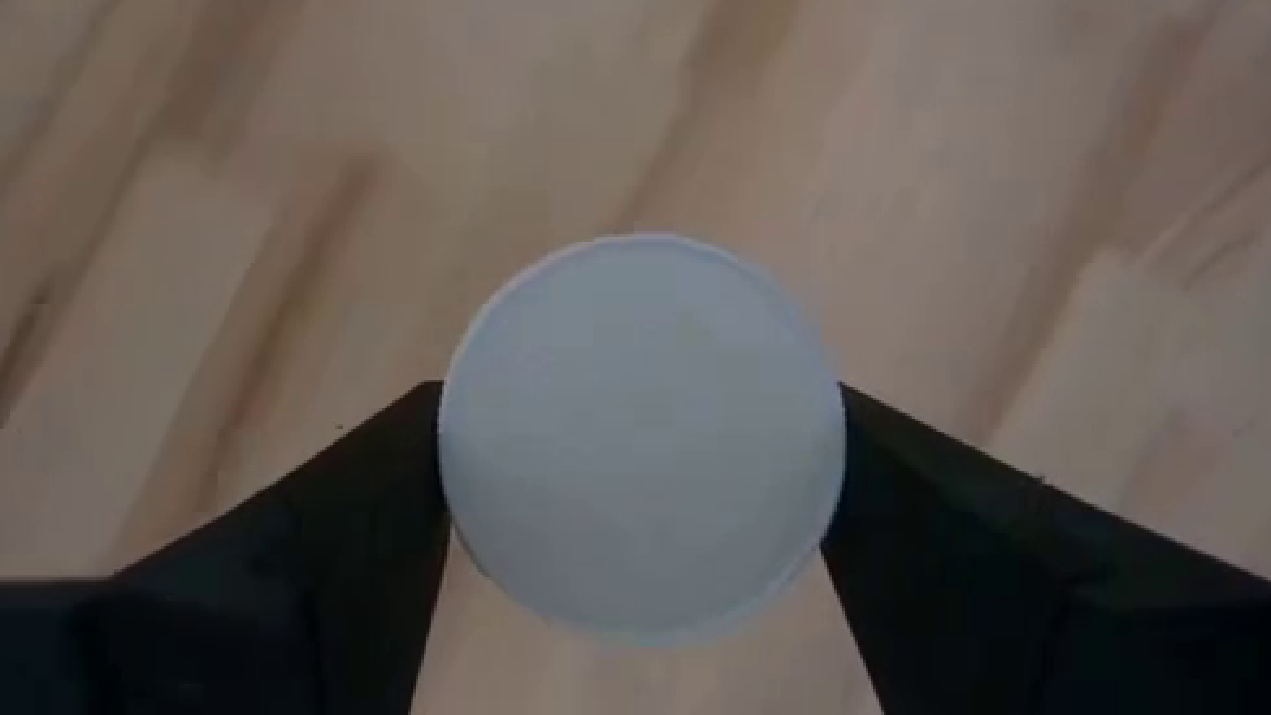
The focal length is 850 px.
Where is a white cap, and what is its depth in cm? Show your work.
Position in the image: (643, 438)
Opposite edges: (437, 439), (846, 439)
Apparent span = 846 - 437 = 409 px
Physical span ≈ 4.3 cm
Distance = focal length × physical span / apparent span = 850 × 4.3 / 409 = 8.9 cm
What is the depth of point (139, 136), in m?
0.249
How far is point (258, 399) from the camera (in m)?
0.254
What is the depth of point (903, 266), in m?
0.263
